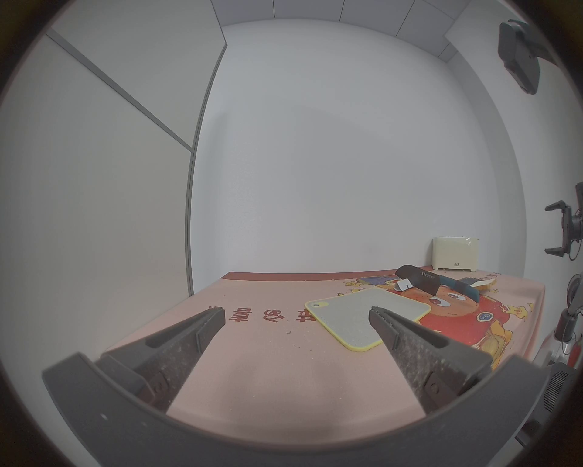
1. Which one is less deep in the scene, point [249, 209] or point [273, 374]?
Point [273, 374].
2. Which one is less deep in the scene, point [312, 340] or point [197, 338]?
Point [197, 338].
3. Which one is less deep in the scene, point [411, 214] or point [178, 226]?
Point [178, 226].
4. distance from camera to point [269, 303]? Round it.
~37 cm.
